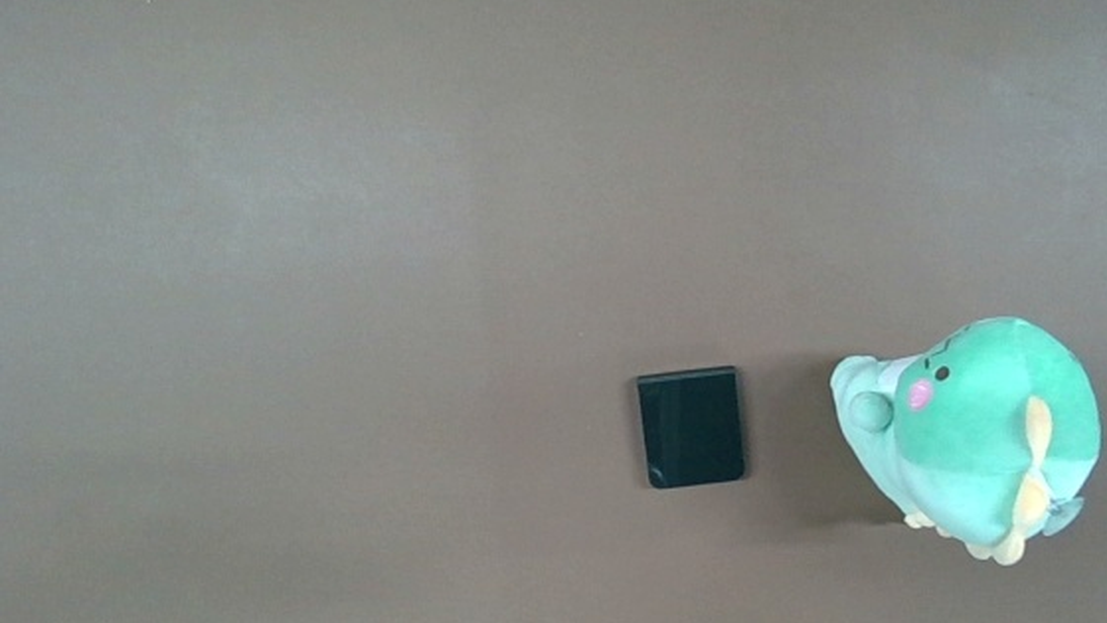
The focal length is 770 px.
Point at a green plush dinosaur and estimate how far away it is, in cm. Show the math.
Position in the image: (977, 434)
Endpoints: (947, 338), (1010, 563)
Size in pixels = √((1010 − 947)² + (563 − 338)²) = 234 px
Real size ≈ 12.5 cm
Distance from the camera = focal length × real size ÷ size in pixels = 770 × 12.5 ÷ 234 = 41.1 cm
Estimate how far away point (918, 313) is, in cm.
54.5
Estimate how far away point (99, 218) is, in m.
0.550
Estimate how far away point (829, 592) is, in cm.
59.0
